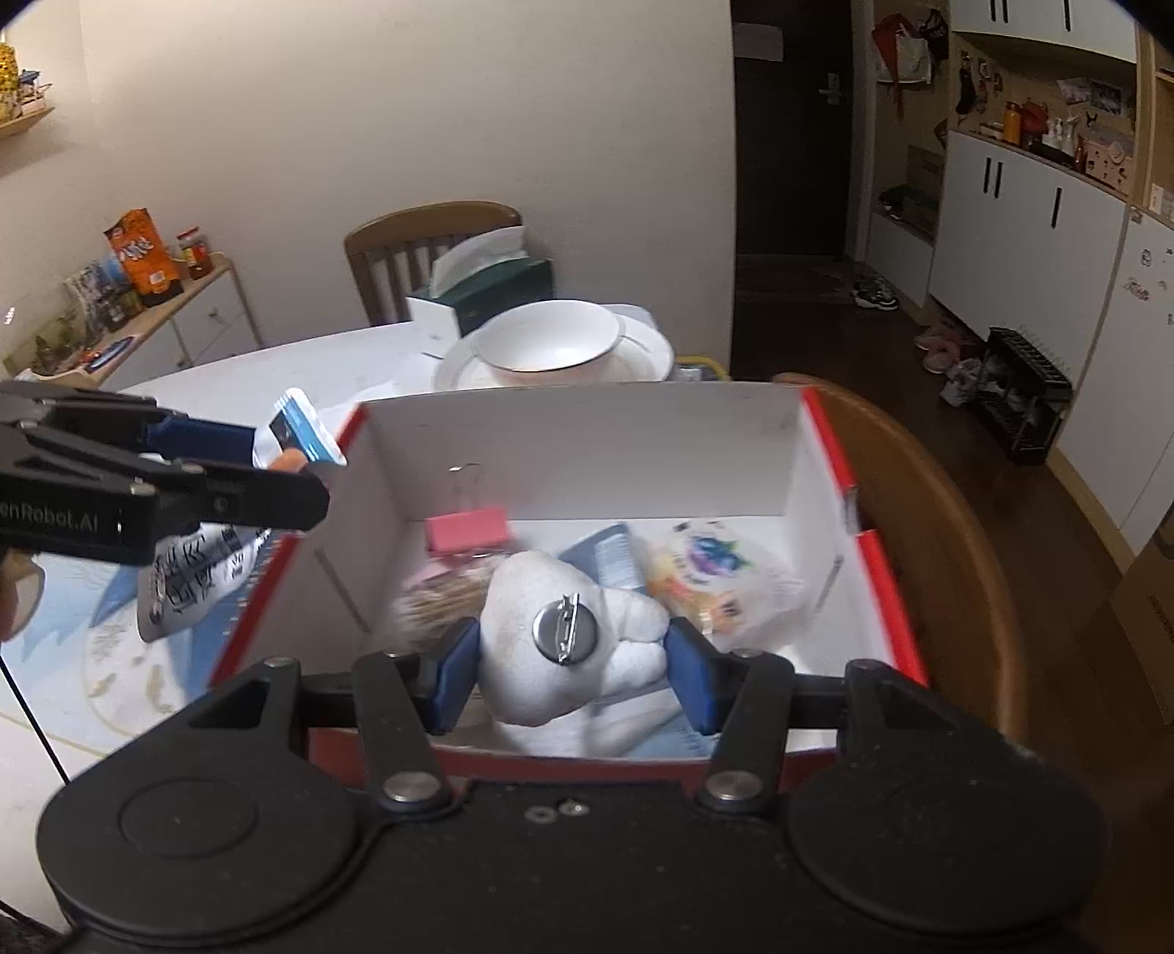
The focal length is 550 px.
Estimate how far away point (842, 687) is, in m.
0.086
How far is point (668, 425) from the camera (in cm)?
32.8
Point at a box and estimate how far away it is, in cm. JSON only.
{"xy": [572, 461], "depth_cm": 35.1}
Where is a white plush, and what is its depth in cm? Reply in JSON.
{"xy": [523, 687], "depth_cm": 13.0}
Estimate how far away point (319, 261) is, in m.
1.198
